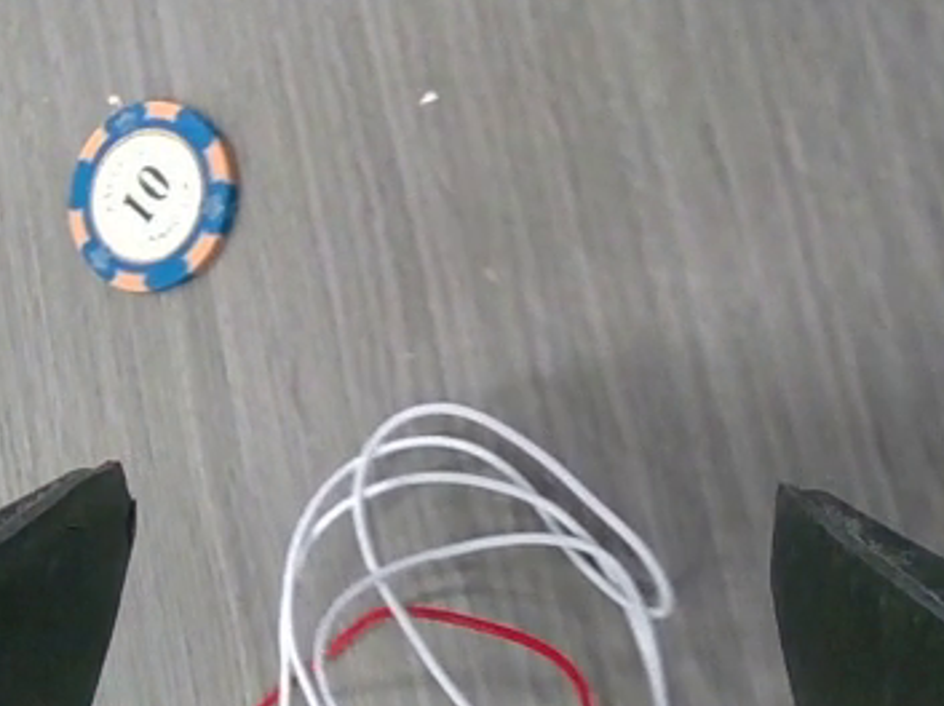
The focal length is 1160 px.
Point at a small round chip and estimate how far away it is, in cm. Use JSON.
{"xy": [156, 183], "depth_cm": 24.0}
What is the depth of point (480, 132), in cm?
21.7
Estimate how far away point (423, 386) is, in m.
0.220
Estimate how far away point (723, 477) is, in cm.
19.9
